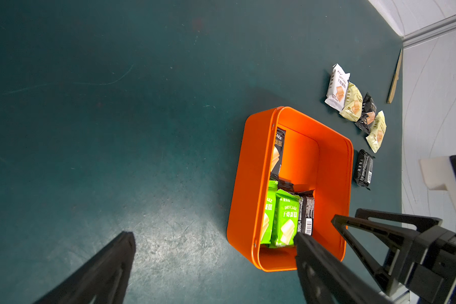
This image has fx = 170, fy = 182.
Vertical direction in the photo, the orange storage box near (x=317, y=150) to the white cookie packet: up.
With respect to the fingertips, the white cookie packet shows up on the right side of the frame.
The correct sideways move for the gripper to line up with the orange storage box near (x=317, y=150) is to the right.
